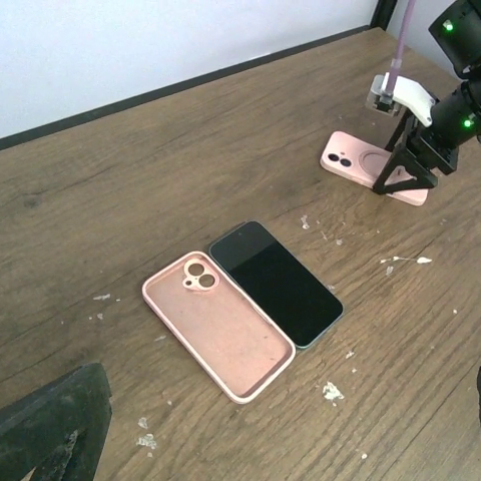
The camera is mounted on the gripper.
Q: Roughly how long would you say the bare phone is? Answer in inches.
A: 5.8 in
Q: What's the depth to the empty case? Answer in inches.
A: 14.9 in
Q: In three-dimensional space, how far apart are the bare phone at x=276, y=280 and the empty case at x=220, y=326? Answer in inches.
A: 3.0 in
